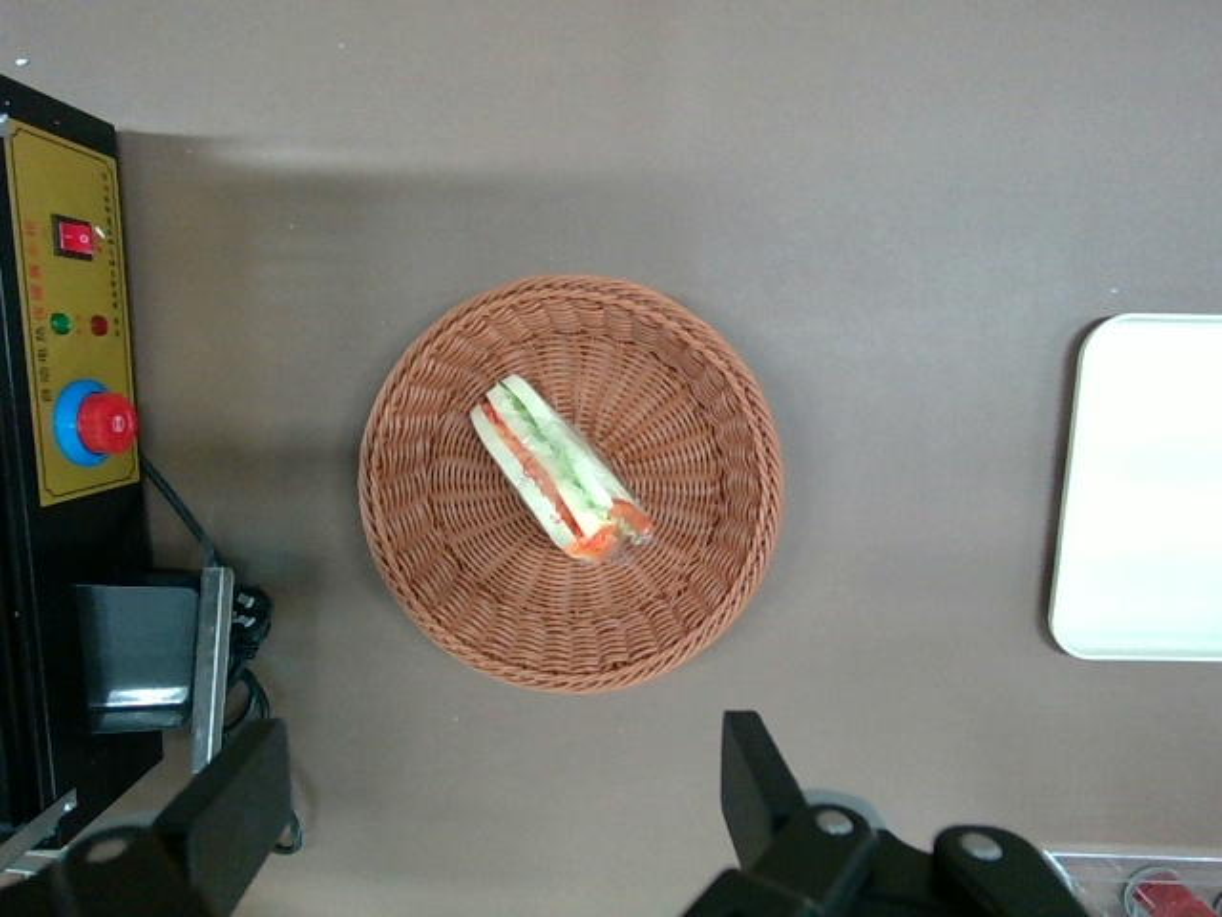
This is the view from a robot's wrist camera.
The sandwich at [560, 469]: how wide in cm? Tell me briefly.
Looks like 5.5cm.

